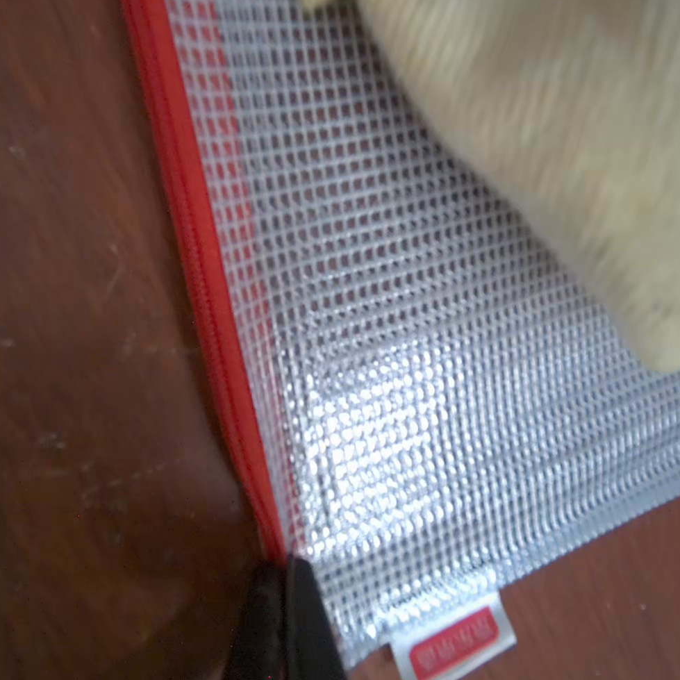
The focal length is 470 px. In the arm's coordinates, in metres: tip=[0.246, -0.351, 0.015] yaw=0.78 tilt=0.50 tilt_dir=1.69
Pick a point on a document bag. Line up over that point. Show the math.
Document bag: pixel (421, 387)
Going straight down, the gripper lands at: (285, 560)
Error right in the picture: about 0.030 m
Error up in the picture: about 0.033 m
Picture right, in the arm's axes = (cos(yaw), sin(yaw)) = (cos(0.78), sin(0.78)) = (0.711, 0.703)
Picture up, in the arm's axes = (-sin(yaw), cos(yaw)) = (-0.703, 0.711)
Move = error right * picture right + error up * picture up = 0.030 * (0.711, 0.703) + 0.033 * (-0.703, 0.711) = (-0.002, 0.045) m
Goal = tip + move = (0.246, -0.351) + (-0.002, 0.045) = (0.244, -0.306) m
Distance to move = sqrt((-0.002)^2 + 0.045^2) = 0.045 m
Lined up before the move (within 0.02 m)? 0.045 >= 0.02, so no
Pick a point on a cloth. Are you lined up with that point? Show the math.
Cloth: pixel (640, 97)
Going straight down, the gripper lands at: (285, 560)
Error right in the picture: about 0.037 m
Error up in the picture: about 0.079 m
Picture right, in the arm's axes = (cos(yaw), sin(yaw)) = (cos(0.78), sin(0.78)) = (0.711, 0.703)
Picture up, in the arm's axes = (-sin(yaw), cos(yaw)) = (-0.703, 0.711)
Move = error right * picture right + error up * picture up = 0.037 * (0.711, 0.703) + 0.079 * (-0.703, 0.711) = (-0.029, 0.082) m
Goal = tip + move = (0.246, -0.351) + (-0.029, 0.082) = (0.217, -0.269) m
Distance to move = sqrt((-0.029)^2 + 0.082^2) = 0.087 m
Lined up (within 0.02 m)? 0.087 >= 0.02, so no
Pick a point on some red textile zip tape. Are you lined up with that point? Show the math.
Red textile zip tape: pixel (199, 228)
Going straight down, the gripper lands at: (285, 560)
Error right in the picture: about -0.017 m
Error up in the picture: about 0.064 m
Picture right, in the arm's axes = (cos(yaw), sin(yaw)) = (cos(0.78), sin(0.78)) = (0.711, 0.703)
Picture up, in the arm's axes = (-sin(yaw), cos(yaw)) = (-0.703, 0.711)
Move = error right * picture right + error up * picture up = -0.017 * (0.711, 0.703) + 0.064 * (-0.703, 0.711) = (-0.057, 0.034) m
Goal = tip + move = (0.246, -0.351) + (-0.057, 0.034) = (0.189, -0.317) m
Distance to move = sqrt((-0.057)^2 + 0.034^2) = 0.066 m
Lined up (within 0.02 m)? 0.066 >= 0.02, so no
